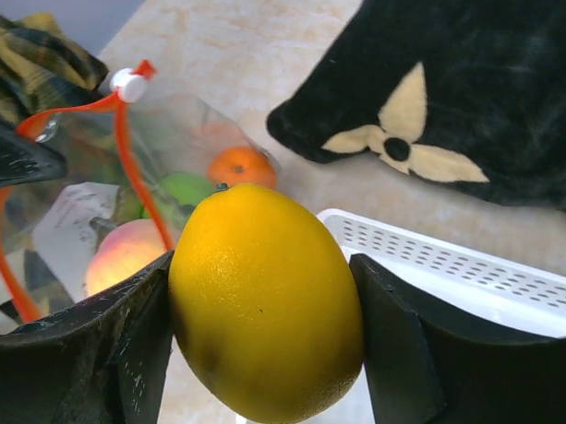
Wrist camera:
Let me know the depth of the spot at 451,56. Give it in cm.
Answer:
Roughly 28.6cm.
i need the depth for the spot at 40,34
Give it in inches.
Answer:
Approximately 13.4in.
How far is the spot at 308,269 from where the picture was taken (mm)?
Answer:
Roughly 106mm.
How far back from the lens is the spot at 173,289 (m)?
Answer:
0.113m from the camera.
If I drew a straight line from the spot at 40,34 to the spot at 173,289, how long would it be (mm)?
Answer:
Estimated: 359mm.
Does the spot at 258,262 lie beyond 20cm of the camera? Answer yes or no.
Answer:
no
